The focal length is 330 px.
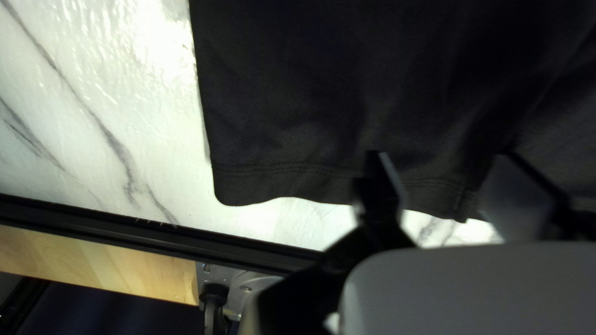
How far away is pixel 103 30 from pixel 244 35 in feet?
0.208

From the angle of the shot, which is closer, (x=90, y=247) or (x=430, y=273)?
(x=430, y=273)

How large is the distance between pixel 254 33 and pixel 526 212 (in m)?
0.122

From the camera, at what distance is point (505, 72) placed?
5.06 inches

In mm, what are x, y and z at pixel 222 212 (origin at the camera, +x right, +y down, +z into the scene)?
(-50, 24, 225)

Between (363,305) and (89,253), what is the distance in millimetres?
311

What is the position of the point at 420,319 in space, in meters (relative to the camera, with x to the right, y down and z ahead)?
(0.024, 0.028, 0.068)

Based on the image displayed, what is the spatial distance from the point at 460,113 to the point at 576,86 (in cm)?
4.1

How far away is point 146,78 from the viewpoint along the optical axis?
0.157 m

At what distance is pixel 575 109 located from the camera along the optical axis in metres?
0.134

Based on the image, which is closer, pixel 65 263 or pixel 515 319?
pixel 515 319

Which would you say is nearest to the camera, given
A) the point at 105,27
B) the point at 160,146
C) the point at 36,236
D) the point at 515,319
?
the point at 515,319

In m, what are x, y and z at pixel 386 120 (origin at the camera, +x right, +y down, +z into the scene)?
(0.038, -0.025, 0.149)

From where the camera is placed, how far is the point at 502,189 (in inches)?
5.61

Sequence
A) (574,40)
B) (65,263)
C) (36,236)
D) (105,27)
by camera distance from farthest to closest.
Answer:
(65,263) > (36,236) > (105,27) > (574,40)

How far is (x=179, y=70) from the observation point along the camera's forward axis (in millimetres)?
152

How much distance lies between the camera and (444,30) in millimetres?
121

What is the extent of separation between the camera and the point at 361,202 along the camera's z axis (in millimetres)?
132

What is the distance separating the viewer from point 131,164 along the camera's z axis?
201 mm

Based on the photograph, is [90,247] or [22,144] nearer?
[22,144]

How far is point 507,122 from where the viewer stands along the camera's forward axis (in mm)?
140

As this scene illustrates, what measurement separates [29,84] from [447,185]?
213 mm

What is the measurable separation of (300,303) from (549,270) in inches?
2.39
